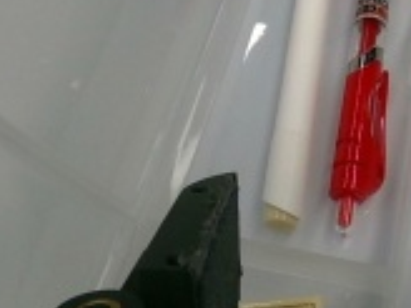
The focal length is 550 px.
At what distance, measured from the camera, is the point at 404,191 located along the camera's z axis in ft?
0.54

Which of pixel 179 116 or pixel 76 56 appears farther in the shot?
pixel 76 56

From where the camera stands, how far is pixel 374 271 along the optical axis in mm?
153

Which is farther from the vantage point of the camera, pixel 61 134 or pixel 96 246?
pixel 61 134

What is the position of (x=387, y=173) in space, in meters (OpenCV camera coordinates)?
(0.058, 0.006, 0.168)

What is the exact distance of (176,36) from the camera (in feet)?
0.69

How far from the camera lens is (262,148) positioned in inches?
7.10

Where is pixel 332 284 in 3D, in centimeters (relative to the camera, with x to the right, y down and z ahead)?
(3.7, 3.8, 15.4)

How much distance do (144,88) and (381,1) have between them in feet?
0.30

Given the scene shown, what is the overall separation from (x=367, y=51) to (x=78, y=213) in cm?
10.8

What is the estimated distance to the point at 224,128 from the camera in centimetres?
18.7

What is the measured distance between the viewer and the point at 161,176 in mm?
183

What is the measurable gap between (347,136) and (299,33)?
0.04m

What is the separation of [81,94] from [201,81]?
4.3cm

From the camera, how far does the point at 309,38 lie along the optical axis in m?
0.19

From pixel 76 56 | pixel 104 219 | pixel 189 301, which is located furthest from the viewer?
pixel 76 56

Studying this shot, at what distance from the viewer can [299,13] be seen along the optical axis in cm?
19.3

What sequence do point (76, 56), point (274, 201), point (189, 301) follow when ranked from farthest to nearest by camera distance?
point (76, 56) → point (274, 201) → point (189, 301)

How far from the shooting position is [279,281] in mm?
158

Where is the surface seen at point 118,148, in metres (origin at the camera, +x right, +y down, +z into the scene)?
(-0.028, -0.001, 0.190)

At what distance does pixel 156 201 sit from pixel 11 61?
0.261 feet

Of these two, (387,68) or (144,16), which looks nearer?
(387,68)
